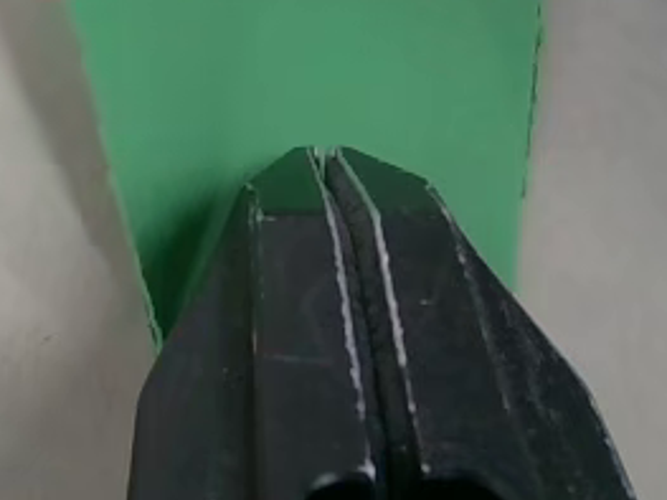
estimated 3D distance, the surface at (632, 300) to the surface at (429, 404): 5.7 cm
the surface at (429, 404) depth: 6.3 cm
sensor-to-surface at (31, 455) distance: 8.3 cm
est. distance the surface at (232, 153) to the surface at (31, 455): 3.4 cm
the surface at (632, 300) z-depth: 11.4 cm
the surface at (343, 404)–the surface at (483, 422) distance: 0.9 cm
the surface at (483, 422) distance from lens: 6.3 cm
